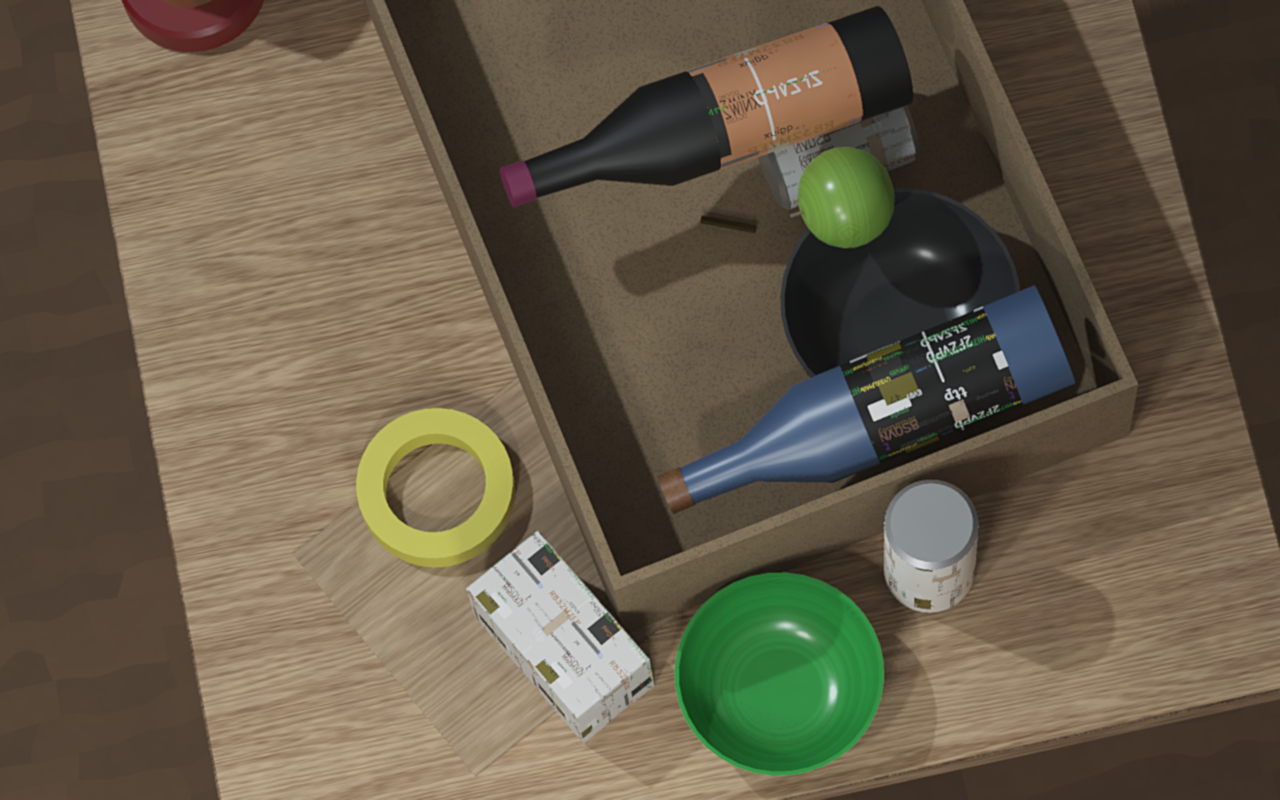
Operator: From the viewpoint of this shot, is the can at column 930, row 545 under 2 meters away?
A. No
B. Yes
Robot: A
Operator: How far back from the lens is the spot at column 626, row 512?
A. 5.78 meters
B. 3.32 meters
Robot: B
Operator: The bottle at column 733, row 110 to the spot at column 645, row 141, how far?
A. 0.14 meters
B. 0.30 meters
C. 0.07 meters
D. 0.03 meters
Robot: C
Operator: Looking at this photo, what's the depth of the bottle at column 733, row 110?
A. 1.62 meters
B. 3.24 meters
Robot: B
